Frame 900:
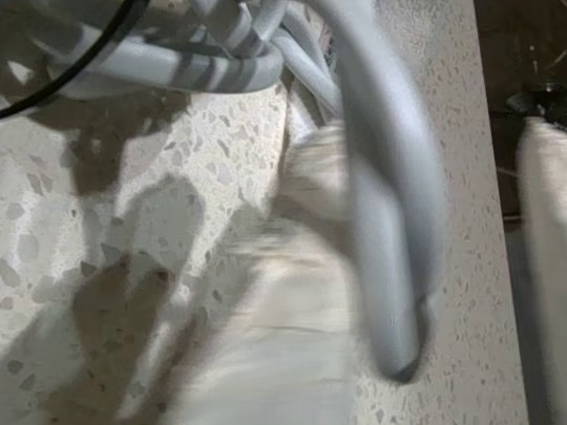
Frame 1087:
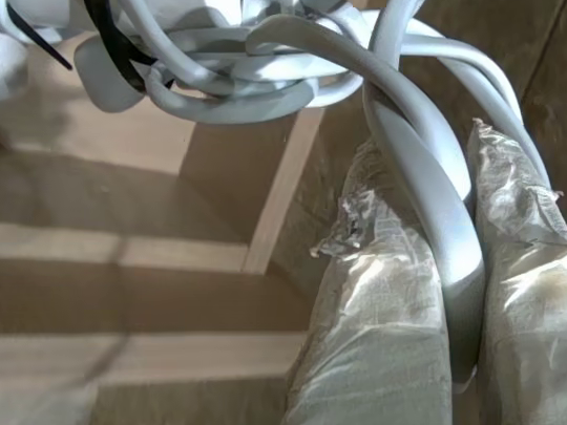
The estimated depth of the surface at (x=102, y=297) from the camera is 0.377 m.
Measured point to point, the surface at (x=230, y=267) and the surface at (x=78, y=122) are 0.147 m apart.
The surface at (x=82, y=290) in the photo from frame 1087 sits 0.377 m from the camera.
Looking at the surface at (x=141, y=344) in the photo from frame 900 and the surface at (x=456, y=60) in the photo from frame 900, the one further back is the surface at (x=456, y=60) in the photo from frame 900.
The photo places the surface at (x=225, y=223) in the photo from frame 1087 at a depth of 0.489 m.
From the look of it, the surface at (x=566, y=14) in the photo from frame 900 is 0.493 m from the camera.
